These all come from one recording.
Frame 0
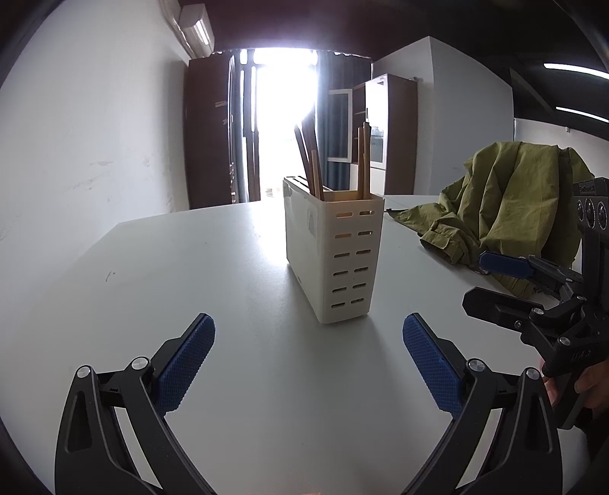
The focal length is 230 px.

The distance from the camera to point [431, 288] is 37 cm.
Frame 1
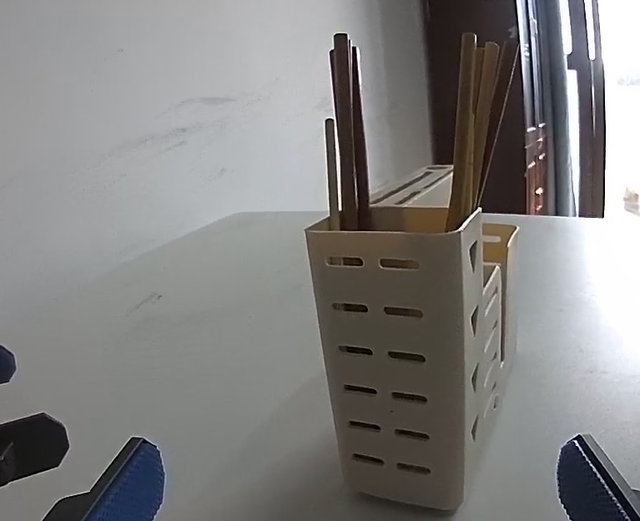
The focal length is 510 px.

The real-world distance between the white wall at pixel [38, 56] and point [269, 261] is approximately 58 cm.
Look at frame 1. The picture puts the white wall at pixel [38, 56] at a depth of 78 cm.
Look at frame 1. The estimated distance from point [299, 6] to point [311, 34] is 10 cm.
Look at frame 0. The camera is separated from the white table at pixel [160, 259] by 47 cm.
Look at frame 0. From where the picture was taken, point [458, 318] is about 30 cm away.
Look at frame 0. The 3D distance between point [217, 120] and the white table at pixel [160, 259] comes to 193 cm.
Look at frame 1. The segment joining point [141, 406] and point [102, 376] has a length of 9 cm.
